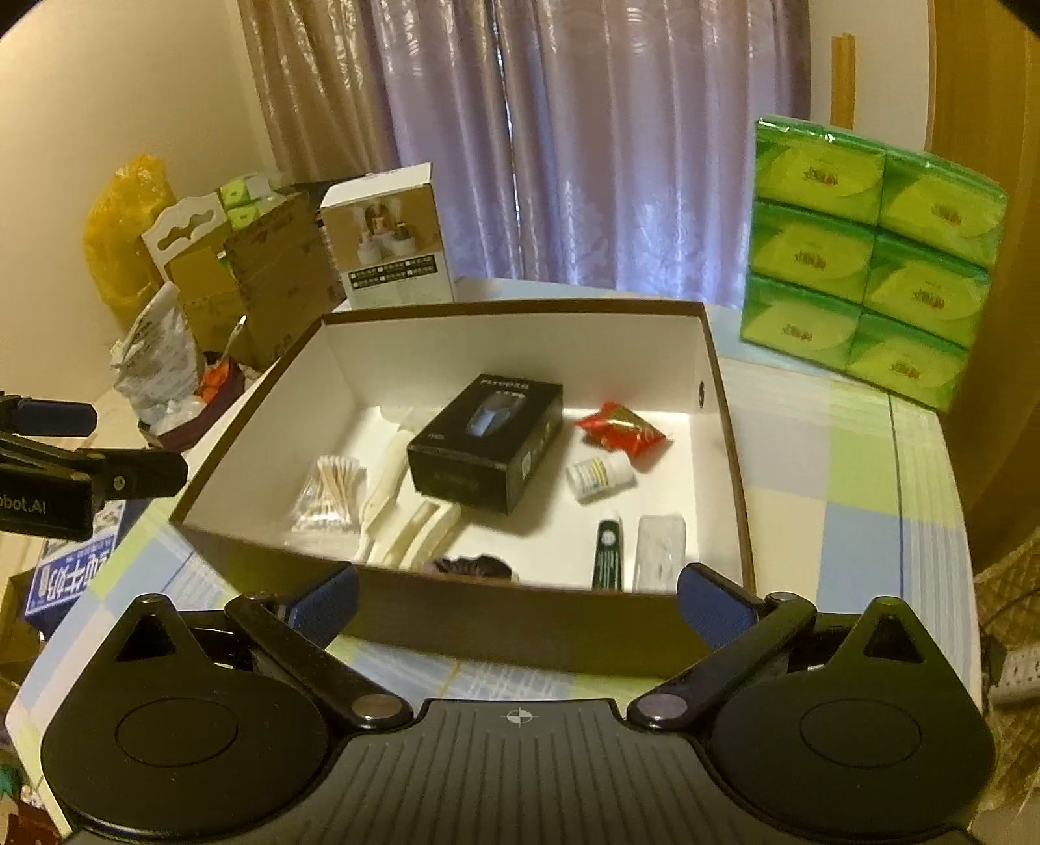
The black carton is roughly 8 centimetres across.
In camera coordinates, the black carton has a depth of 33 centimetres.
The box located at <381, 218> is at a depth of 50 centimetres.
